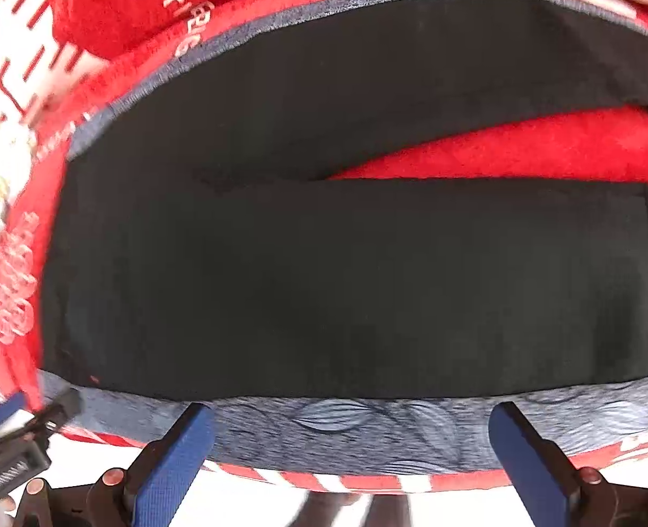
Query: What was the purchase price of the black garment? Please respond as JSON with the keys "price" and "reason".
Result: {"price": null, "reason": "The price cannot be determined from the photo."}
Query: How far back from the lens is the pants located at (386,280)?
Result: 15.9 centimeters.
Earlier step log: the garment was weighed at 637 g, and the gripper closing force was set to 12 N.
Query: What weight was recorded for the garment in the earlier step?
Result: 637 g
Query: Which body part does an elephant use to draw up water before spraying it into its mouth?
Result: Its trunk
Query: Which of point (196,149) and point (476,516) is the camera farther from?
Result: Point (476,516).
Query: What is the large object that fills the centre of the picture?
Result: It is a piece of black fabric that appears to be a folded pair of pants.
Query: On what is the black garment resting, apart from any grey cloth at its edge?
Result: The black garment is resting on a red cloth with white markings.
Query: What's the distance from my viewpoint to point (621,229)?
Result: 12.2 centimeters.
